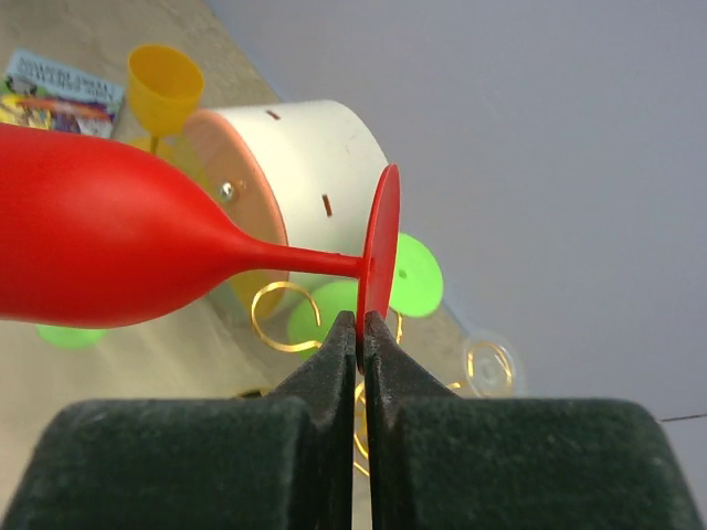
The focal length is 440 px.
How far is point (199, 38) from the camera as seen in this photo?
77.5cm

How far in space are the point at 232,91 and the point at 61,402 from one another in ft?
1.828

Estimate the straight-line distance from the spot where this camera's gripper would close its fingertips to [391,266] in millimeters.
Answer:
44

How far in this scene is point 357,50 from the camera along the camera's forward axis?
68.1 cm

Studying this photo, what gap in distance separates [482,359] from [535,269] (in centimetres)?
35.6

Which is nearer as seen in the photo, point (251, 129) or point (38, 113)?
point (251, 129)

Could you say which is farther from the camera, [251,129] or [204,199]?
[251,129]

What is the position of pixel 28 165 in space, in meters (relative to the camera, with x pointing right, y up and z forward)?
(-0.105, 0.033, 0.135)

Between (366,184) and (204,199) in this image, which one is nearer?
(204,199)

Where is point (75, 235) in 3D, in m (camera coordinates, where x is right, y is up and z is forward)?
(-0.090, 0.011, 0.135)

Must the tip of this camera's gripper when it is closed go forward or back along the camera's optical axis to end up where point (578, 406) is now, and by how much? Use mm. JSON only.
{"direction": "back", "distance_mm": 116}

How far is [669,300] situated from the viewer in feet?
1.869

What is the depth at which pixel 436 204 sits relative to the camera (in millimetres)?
726

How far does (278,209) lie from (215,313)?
9.72 inches

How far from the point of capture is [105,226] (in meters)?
0.138

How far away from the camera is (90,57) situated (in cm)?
64.8

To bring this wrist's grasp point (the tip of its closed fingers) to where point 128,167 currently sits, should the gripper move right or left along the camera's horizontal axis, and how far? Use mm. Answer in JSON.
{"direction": "left", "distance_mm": 79}

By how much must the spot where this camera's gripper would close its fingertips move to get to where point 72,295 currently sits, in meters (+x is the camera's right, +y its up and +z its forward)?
(-0.093, 0.008, -0.009)

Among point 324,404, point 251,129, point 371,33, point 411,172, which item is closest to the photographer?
point 324,404

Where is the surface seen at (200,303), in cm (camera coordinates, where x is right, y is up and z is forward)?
(-21.5, -4.3, 57.9)

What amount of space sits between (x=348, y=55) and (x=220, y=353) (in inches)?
19.73

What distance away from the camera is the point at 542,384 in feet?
2.507

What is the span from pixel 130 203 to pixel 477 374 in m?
0.296

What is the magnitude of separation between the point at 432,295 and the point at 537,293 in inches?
15.54

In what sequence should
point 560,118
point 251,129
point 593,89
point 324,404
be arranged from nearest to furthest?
point 324,404, point 251,129, point 593,89, point 560,118

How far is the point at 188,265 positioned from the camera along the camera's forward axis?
0.151 meters

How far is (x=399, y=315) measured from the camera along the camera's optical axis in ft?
1.130
